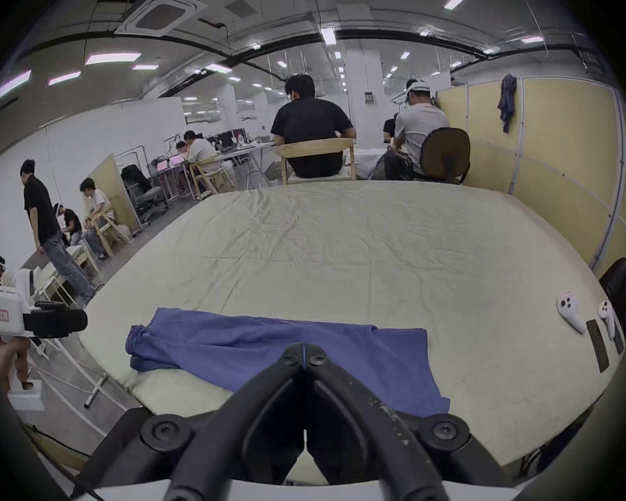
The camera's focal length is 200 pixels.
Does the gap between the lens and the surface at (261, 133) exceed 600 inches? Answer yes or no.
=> No
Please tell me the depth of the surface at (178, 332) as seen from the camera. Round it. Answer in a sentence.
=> The camera is separated from the surface at (178, 332) by 13 inches.
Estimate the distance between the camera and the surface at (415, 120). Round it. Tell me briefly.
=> The surface at (415, 120) is at a depth of 45 inches.
